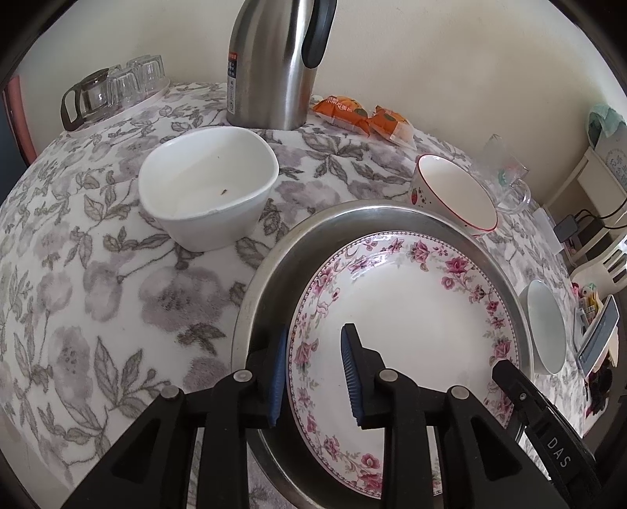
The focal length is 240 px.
[INFO] depth of the spot at pixel (150, 385): 129 mm.
[INFO] depth of the spot at pixel (478, 264): 172 mm.
[INFO] depth of the spot at pixel (137, 291): 160 mm.
